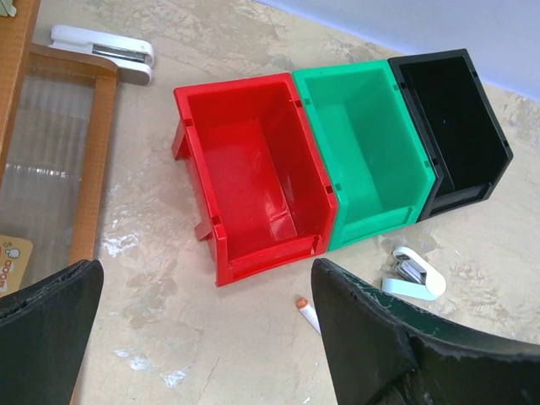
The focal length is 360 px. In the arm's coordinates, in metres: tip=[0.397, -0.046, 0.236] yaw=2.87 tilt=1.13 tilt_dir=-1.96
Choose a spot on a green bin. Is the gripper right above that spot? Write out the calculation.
Green bin: pixel (380, 172)
Going straight down, the gripper lands at: (158, 294)
Gap right in the image: about 0.249 m
Gap up in the image: about 0.141 m
Image right, in the arm's axes = (cos(yaw), sin(yaw)) = (cos(2.87), sin(2.87)) = (-0.963, 0.268)
Image up, in the arm's axes = (-sin(yaw), cos(yaw)) = (-0.268, -0.963)
Move = gap right * image right + gap up * image up = 0.249 * (-0.963, 0.268) + 0.141 * (-0.268, -0.963) = (-0.278, -0.069) m
Goal = tip + move = (0.397, -0.046) + (-0.278, -0.069) = (0.119, -0.115) m
Distance to move = sqrt((-0.278)^2 + (-0.069)^2) = 0.286 m
Lined up (within 0.02 m)? 0.286 >= 0.02, so no
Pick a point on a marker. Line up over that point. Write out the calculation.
Marker: pixel (304, 305)
Going straight down, the gripper lands at: (158, 294)
Gap right in the image: about 0.152 m
Gap up in the image: about -0.010 m
Image right, in the arm's axes = (cos(yaw), sin(yaw)) = (cos(2.87), sin(2.87)) = (-0.963, 0.268)
Image up, in the arm's axes = (-sin(yaw), cos(yaw)) = (-0.268, -0.963)
Move = gap right * image right + gap up * image up = 0.152 * (-0.963, 0.268) + (-0.010) * (-0.268, -0.963) = (-0.144, 0.050) m
Goal = tip + move = (0.397, -0.046) + (-0.144, 0.050) = (0.253, 0.004) m
Distance to move = sqrt((-0.144)^2 + 0.050^2) = 0.152 m
Lined up before moving (within 0.02 m)? 0.152 >= 0.02, so no
